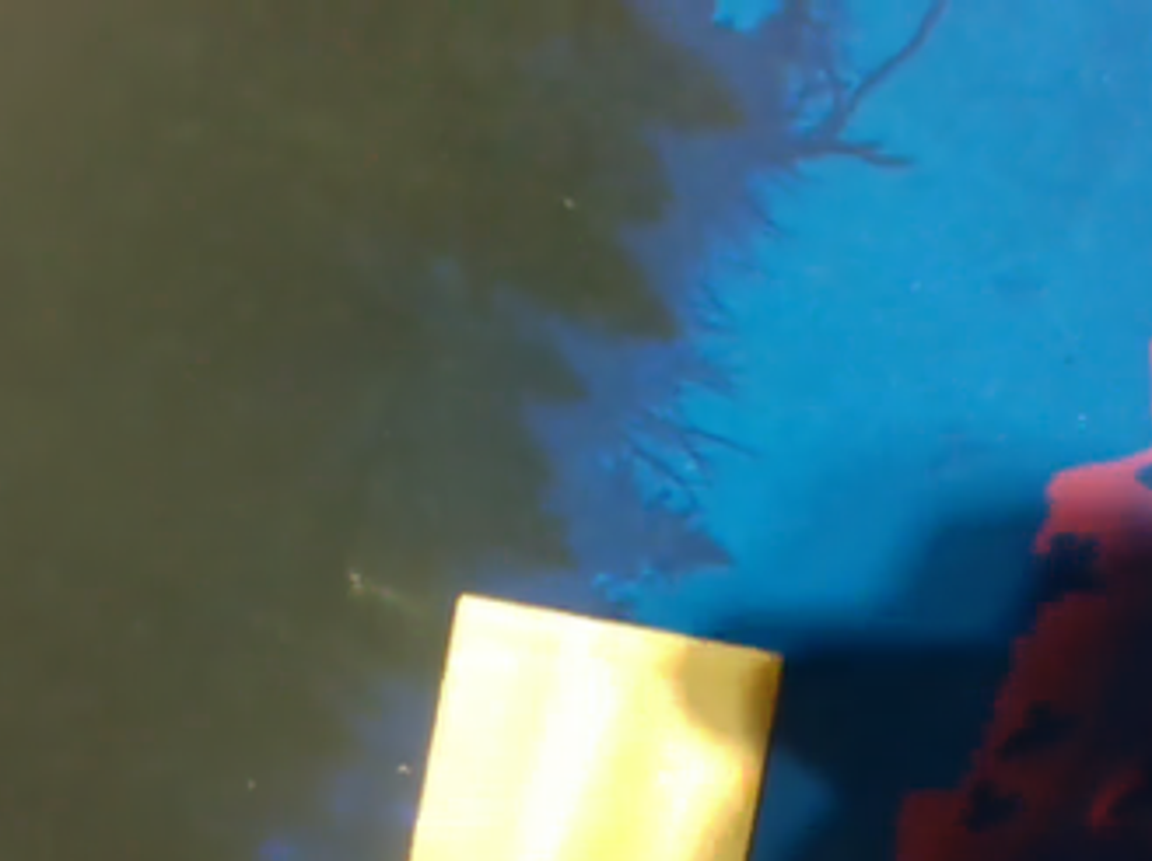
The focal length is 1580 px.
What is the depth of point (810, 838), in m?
0.339
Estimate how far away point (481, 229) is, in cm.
33.2
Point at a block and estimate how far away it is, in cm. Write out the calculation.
Pixel: (600, 719)
Opposite edges: (430, 763), (750, 822)
Size in the image = sqrt((750 - 430)^2 + (822 - 763)^2) = 325 px
Physical size: about 5.8 cm
Distance = focal length * physical size / size in the image = 1580 * 5.8 / 325 = 28.2 cm
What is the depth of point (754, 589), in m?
0.337
